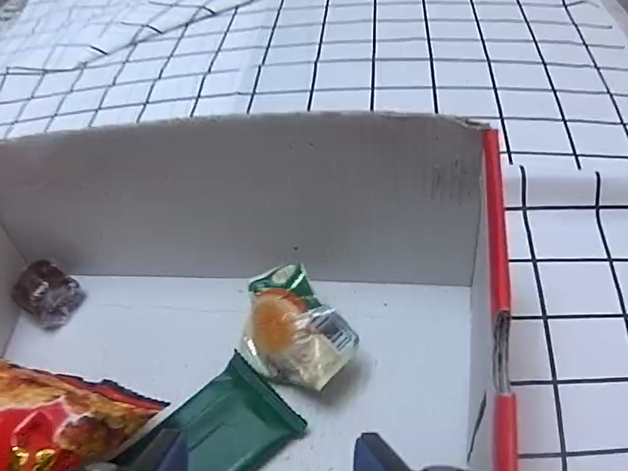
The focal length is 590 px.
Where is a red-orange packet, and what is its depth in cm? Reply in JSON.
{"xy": [48, 416], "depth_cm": 23.2}
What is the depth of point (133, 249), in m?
0.330
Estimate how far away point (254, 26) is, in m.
0.518
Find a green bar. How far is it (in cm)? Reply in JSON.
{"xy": [226, 428], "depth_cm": 27.1}
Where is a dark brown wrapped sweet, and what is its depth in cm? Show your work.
Pixel: (46, 292)
Edges: (28, 317), (64, 272)
Span in pixels = sqrt((64 - 28)**2 + (317 - 272)**2) = 58 px
True span ~ 3.4 cm
Distance from the camera = focal length * true span / span in pixels = 590 * 3.4 / 58 = 34.6 cm
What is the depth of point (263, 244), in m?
0.307
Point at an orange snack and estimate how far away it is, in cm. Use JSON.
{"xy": [296, 334], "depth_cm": 26.9}
